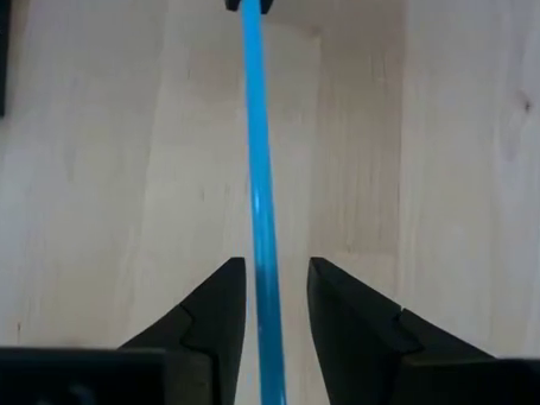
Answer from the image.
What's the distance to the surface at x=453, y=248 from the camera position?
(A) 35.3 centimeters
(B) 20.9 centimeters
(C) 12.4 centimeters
B
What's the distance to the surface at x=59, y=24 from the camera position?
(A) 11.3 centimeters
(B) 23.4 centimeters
B
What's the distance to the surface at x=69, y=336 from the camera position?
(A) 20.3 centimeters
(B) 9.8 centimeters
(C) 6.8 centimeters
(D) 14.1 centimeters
A
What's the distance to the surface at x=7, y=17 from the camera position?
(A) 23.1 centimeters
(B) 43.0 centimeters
A
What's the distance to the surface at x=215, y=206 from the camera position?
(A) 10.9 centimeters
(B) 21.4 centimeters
B
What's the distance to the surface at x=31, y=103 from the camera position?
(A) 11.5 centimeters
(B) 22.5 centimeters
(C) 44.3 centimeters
B
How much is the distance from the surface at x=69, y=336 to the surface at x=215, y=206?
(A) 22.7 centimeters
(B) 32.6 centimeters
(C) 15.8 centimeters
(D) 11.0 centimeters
D
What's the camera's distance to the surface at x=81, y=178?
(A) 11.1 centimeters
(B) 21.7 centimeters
B
